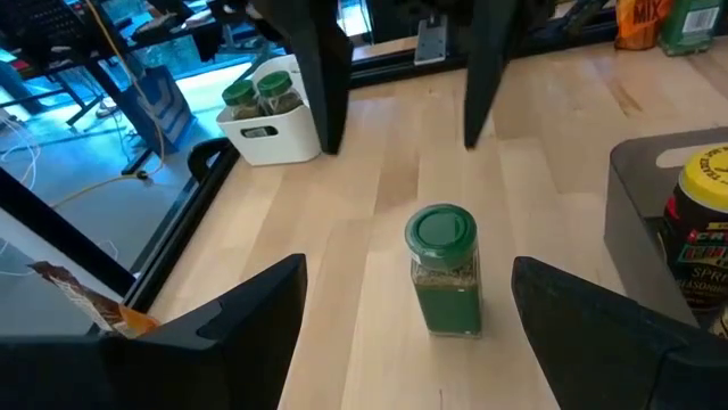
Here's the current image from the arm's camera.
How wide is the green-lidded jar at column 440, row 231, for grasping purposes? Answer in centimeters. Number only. 4.3
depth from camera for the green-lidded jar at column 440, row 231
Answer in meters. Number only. 0.229
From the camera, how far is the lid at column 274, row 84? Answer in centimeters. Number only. 46.6
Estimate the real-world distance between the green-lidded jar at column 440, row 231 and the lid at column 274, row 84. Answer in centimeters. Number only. 33.5
